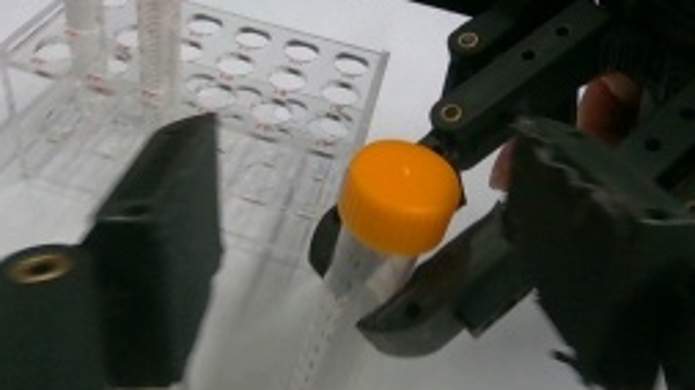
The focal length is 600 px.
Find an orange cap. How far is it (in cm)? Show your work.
Location: (402, 182)
Opposite edges: (344, 179), (451, 215)
Apparent size = sqrt((451 - 344)^2 + (215 - 179)^2) = 113 px
True size: about 2.0 cm
Depth = focal length * true size / apparent size = 600 * 2.0 / 113 = 10.6 cm
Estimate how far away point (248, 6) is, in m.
0.43
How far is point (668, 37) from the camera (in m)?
0.14
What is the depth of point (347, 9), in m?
0.45
